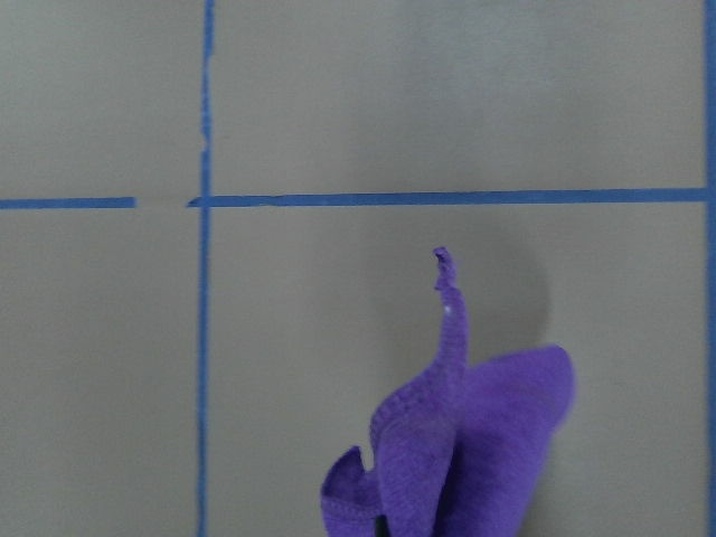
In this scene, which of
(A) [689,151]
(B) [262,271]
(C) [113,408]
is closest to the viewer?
(A) [689,151]

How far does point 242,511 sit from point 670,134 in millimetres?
456

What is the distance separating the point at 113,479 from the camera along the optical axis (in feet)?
1.577

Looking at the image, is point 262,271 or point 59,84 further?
point 59,84

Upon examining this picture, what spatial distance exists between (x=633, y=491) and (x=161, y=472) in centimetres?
39.1

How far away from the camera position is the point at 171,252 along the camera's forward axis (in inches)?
18.43

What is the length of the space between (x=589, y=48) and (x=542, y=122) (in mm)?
63

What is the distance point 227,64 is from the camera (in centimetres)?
45.7

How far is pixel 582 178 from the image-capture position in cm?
38.6

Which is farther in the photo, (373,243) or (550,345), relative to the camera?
(373,243)

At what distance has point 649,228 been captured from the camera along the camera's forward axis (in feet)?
1.231

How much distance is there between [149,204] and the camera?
475mm

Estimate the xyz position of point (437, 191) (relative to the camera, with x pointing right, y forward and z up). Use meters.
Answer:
(0.063, 0.412, 0.060)

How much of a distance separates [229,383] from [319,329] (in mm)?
96

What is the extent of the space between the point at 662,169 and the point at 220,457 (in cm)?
42.4

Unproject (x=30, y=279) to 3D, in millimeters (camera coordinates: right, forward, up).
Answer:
(-322, 506, -12)

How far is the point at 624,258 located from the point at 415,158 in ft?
0.571

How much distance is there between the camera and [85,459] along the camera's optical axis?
1.602ft

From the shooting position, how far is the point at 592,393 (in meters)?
0.383

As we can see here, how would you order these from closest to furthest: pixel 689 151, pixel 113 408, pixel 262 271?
pixel 689 151 < pixel 262 271 < pixel 113 408

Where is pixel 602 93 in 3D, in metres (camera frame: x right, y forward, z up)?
(0.180, 0.384, 0.129)

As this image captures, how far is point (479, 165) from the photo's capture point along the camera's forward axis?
0.404 metres

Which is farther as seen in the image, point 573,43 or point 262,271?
point 262,271
